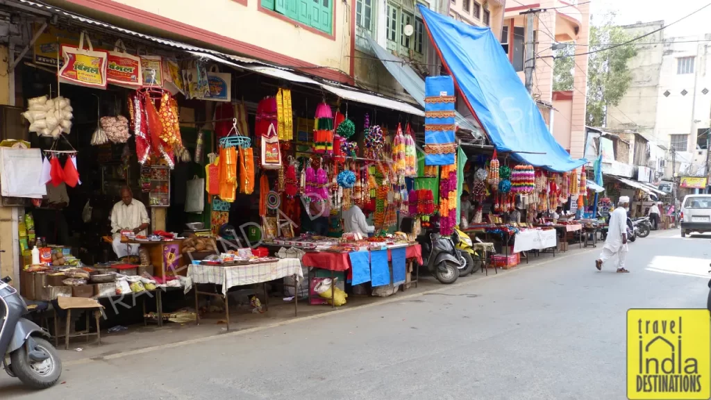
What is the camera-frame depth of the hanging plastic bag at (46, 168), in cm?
657.8
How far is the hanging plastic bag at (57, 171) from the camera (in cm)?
666.0
